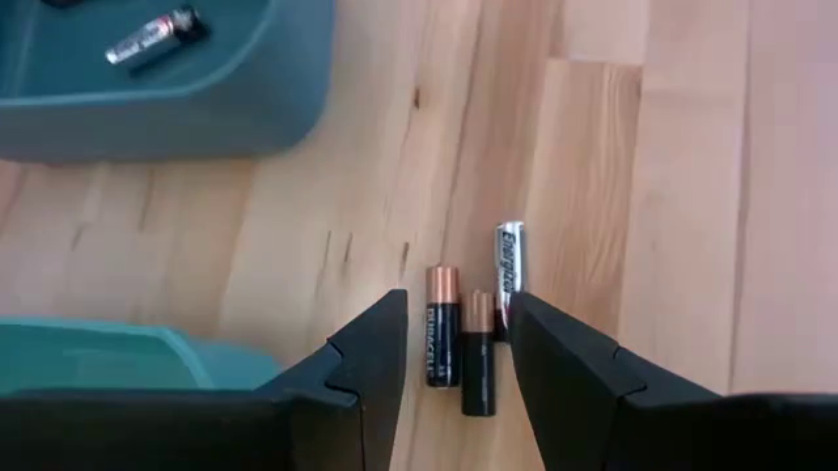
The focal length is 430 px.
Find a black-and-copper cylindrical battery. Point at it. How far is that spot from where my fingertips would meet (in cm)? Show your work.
Where the fingertips would meet: pixel (462, 313), depth ≈ 11.0 cm
Black-and-copper cylindrical battery: pixel (443, 275), depth ≈ 17.6 cm
Forward = object depth − fingertip depth = 17.6 − 11.0 = 6.6 cm
Right of the fingertips ≈ -0.2 cm
Down from the fingertips ≈ -0.4 cm
Distance = √(forward² + right² + down²) = √(6.6² + (-0.2)² + (-0.4)²) = 6.6 cm
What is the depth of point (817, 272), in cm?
16.9
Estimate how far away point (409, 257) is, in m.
0.190
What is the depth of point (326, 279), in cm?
19.2
